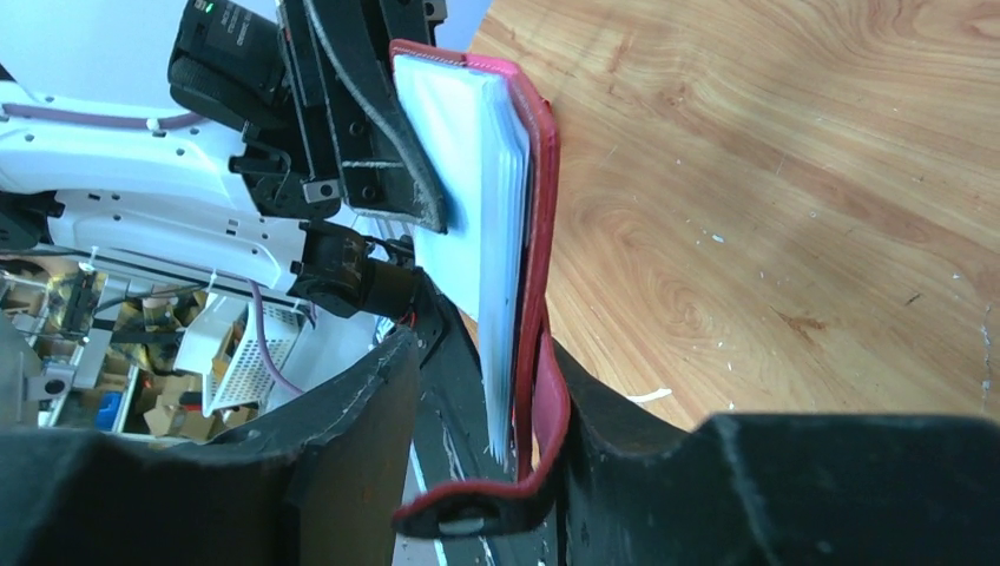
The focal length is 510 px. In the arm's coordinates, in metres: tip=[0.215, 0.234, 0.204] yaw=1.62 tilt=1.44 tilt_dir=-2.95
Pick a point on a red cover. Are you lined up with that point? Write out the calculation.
Red cover: at (553, 418)
Going straight down, the gripper lands at: (769, 428)
Gap right in the picture ≈ 0.043 m, ignoring height (the point only appears left of the landing spot because of the viewpoint)
Gap up in the picture ≈ -0.032 m
Picture right, in the arm's axes = (cos(yaw), sin(yaw)) = (cos(1.62), sin(1.62)) = (-0.049, 0.999)
Picture up, in the arm's axes = (-sin(yaw), cos(yaw)) = (-0.999, -0.049)
Move = gap right · picture right + gap up · picture up = 0.043 · (-0.049, 0.999) + (-0.032) · (-0.999, -0.049) = (0.030, 0.045) m
Target = tip + move = (0.215, 0.234) + (0.030, 0.045) = (0.245, 0.279) m
Distance to move = √(0.030² + 0.045²) = 0.054 m
Lined up (within 0.02 m)? 0.054 ≥ 0.02, so no
